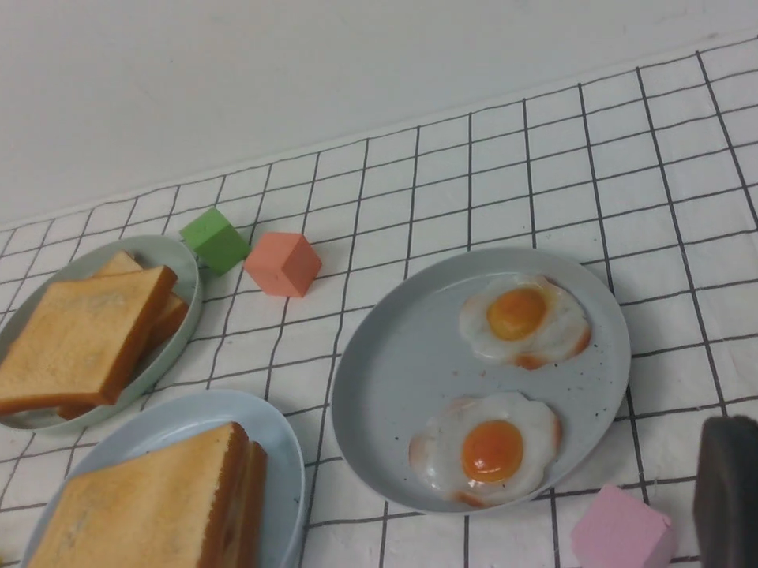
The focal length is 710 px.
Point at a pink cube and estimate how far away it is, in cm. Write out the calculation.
Pixel: (283, 265)
Edges: (265, 293), (301, 234)
Span in the image = sqrt((301 - 265)**2 + (293 - 234)**2) = 69 px
Actual span ~ 5.4 cm
Distance = focal length * actual span / span in the image = 710 * 5.4 / 69 = 55.6 cm
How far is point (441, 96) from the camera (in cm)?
62.8
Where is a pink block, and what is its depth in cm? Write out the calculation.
Pixel: (623, 533)
Edges: (575, 526), (670, 526)
Span in the image = 670 - 575 = 95 px
Actual span ~ 4.3 cm
Distance = focal length * actual span / span in the image = 710 * 4.3 / 95 = 32.1 cm
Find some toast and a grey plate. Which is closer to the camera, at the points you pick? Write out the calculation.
Toast: at (159, 511), depth ~ 38.9 cm
Grey plate: at (409, 368), depth ~ 46.4 cm
Depths: 38.9 < 46.4
Closer to the camera: toast
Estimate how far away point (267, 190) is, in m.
0.645
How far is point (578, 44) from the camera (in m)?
0.591
